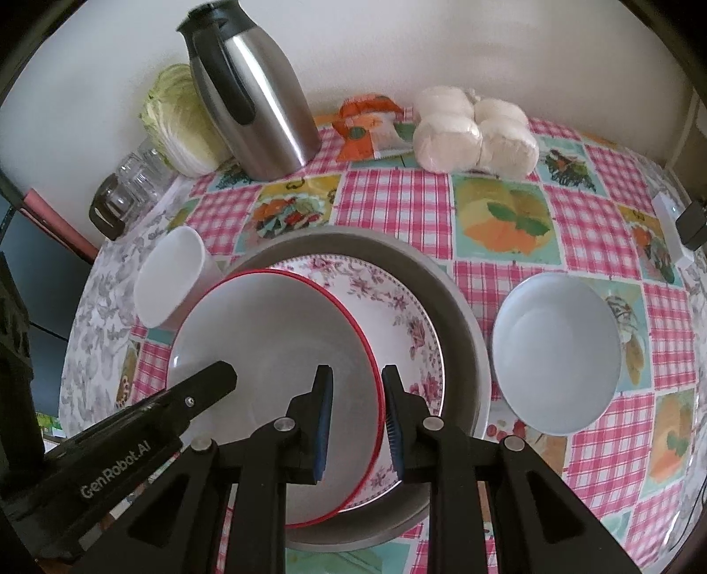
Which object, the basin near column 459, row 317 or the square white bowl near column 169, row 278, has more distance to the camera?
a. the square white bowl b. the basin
a
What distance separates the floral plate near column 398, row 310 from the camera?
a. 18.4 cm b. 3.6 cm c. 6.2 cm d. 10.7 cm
a
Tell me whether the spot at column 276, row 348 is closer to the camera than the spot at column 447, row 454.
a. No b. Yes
a
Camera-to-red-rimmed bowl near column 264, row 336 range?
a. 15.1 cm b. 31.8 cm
a
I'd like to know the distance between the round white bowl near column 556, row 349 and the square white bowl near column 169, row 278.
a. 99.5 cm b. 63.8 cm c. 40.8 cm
c
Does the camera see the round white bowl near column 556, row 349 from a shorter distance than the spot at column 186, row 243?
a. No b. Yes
b
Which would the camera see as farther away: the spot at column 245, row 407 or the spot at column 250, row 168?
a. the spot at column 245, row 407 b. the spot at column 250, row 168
b
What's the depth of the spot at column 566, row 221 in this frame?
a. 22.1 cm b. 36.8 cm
a
